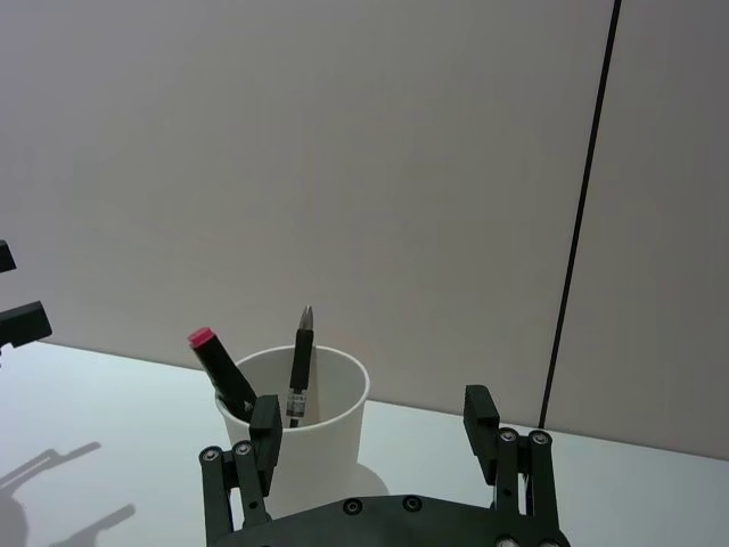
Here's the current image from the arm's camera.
point (336, 303) distance from lens: 0.41 m
can see the cup: yes
